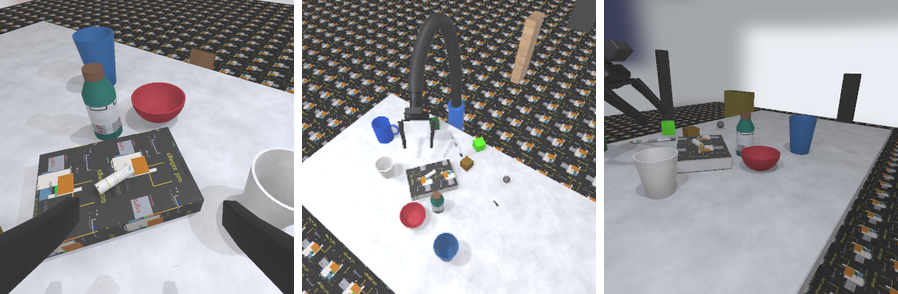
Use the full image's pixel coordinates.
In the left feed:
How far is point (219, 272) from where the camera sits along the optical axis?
0.215m

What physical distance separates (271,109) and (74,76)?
17.87 inches

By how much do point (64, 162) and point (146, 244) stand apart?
0.155 m

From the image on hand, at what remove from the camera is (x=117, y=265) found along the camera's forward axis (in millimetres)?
225

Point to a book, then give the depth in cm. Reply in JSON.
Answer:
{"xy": [125, 201], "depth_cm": 24.1}

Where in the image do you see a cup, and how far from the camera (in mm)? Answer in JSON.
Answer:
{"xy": [288, 187], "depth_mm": 240}

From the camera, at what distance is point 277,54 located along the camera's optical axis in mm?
2091

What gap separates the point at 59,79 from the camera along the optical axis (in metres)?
0.501

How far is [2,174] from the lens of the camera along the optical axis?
318mm

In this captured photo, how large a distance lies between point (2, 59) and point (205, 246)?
702mm

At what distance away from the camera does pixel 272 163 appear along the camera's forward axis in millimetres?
234

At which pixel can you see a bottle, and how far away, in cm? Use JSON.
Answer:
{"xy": [101, 102], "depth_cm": 29.7}

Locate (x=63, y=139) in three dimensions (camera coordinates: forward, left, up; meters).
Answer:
(0.363, 0.148, 0.014)

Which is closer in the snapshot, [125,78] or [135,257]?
[135,257]

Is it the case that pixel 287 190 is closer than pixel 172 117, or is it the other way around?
pixel 287 190

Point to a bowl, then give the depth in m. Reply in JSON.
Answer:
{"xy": [158, 102], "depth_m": 0.410}

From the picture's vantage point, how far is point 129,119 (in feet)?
1.279

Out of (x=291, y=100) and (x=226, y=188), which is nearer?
(x=226, y=188)

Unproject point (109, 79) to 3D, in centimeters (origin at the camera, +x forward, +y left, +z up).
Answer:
(45.2, 8.4, 15.1)

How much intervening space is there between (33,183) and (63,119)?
0.144 metres

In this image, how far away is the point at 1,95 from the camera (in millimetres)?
464

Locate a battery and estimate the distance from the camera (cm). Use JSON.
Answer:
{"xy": [114, 179], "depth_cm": 24.7}
